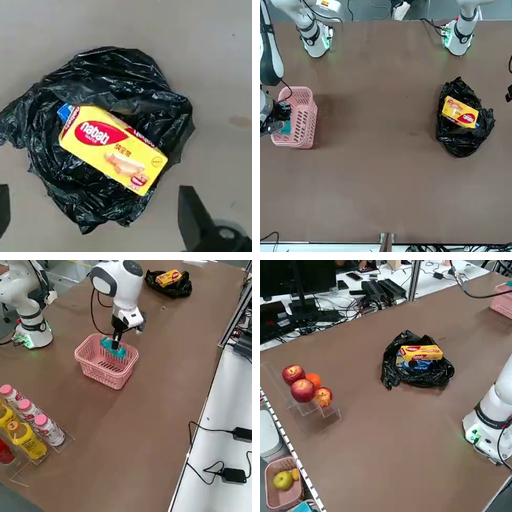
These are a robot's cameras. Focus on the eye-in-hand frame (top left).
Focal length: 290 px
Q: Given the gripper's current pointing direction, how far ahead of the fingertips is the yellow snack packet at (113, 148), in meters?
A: roughly 0.385 m
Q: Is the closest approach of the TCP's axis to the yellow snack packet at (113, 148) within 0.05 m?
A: no
